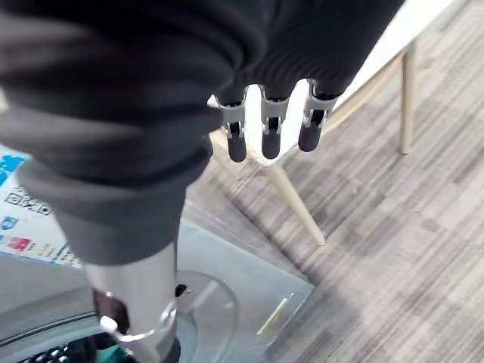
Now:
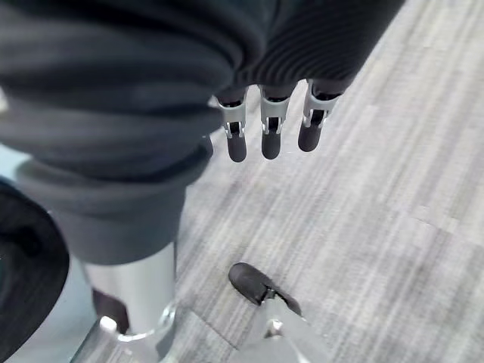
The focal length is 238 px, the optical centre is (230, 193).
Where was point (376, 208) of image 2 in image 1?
out of view
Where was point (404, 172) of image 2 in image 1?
out of view
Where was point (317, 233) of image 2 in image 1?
out of view
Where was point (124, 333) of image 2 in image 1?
on the gripper
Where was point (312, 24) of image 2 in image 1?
on the gripper
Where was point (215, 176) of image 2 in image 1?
[396, 264]
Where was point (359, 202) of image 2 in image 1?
out of view
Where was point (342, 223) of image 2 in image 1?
out of view
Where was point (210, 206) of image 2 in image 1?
[387, 305]
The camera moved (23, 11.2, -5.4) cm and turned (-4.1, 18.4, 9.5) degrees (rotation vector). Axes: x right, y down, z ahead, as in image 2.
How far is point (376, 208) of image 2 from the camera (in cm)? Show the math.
Match in image 1: out of view, so can't triangulate
Estimated depth ≈ 53.0 cm
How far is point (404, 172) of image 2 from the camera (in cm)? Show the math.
Match in image 1: out of view, so can't triangulate
Estimated depth ≈ 53.6 cm
